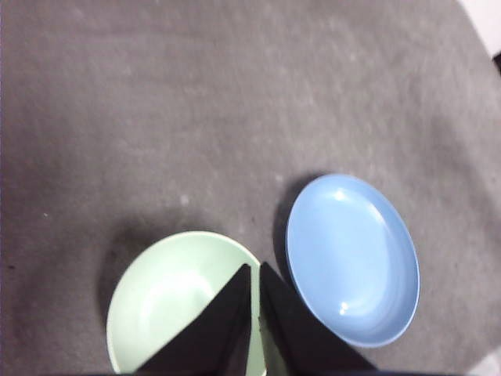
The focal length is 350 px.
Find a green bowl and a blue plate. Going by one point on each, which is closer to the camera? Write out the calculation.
Green bowl: at (168, 301), depth: about 32.2 cm
Blue plate: at (352, 254), depth: about 43.7 cm
Compare the depths: 32.2 < 43.7
Closer to the camera: green bowl
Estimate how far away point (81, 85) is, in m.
0.356
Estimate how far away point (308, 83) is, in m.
0.529
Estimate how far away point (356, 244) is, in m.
0.446
